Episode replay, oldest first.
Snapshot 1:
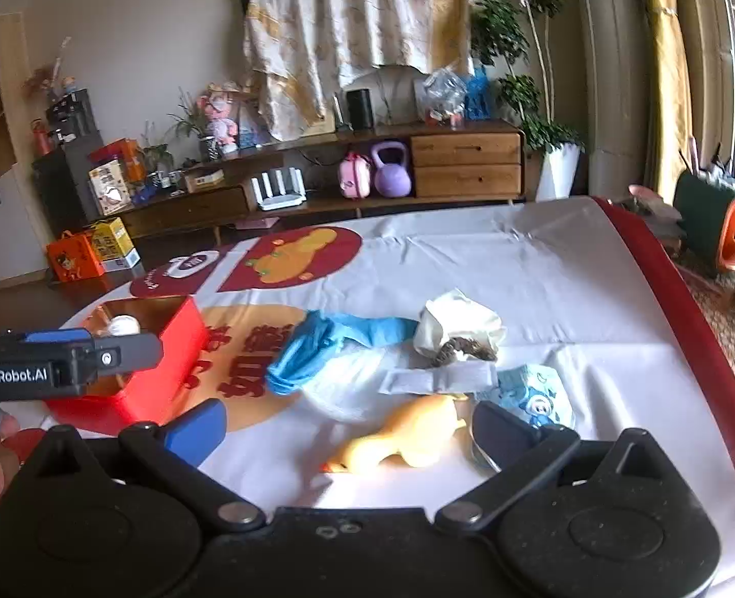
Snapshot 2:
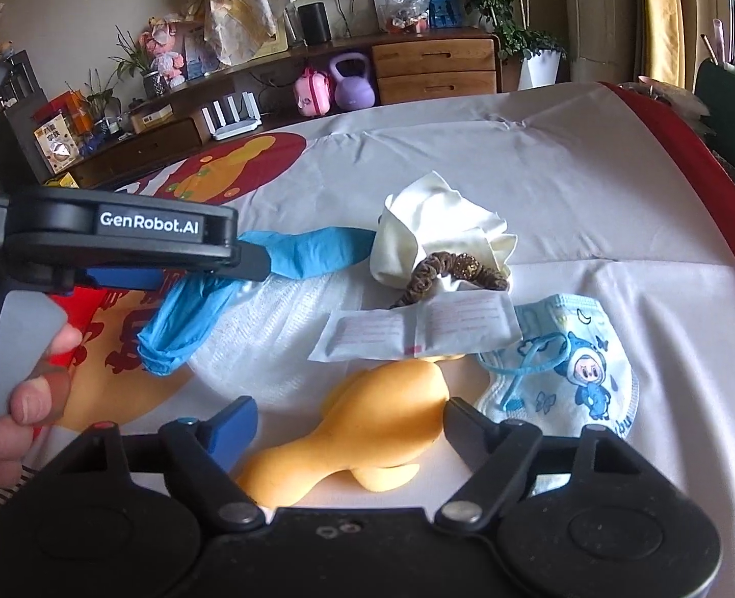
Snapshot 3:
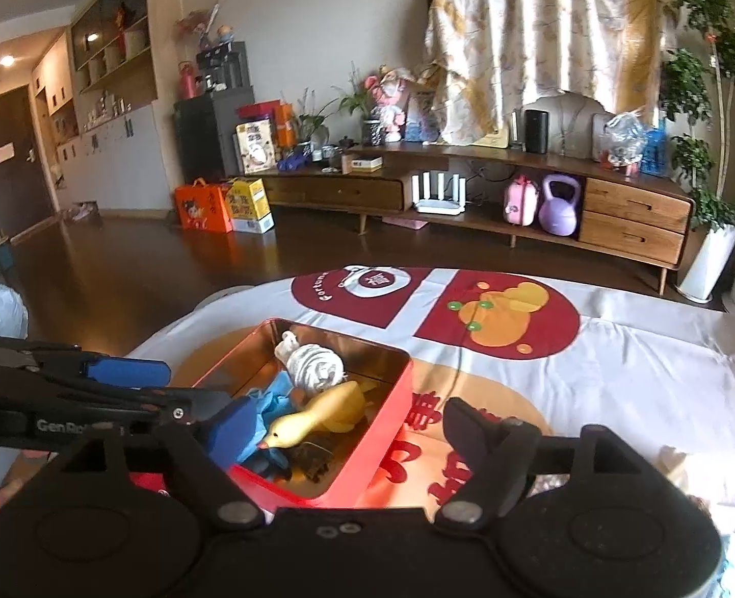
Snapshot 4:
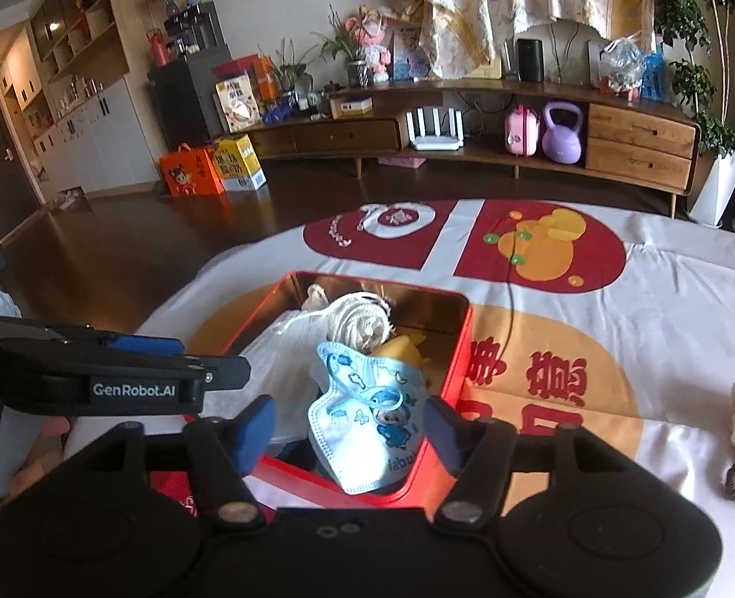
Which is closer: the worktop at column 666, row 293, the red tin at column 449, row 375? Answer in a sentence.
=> The red tin is closer.
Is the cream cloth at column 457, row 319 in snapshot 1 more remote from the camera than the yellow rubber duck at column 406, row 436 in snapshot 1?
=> Yep
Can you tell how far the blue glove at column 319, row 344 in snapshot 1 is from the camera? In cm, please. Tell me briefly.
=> Close to 32.1 cm.
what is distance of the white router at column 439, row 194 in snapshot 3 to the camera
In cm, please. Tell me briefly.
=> About 185.4 cm.
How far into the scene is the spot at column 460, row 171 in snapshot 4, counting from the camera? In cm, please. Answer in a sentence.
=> The depth is 180.2 cm.
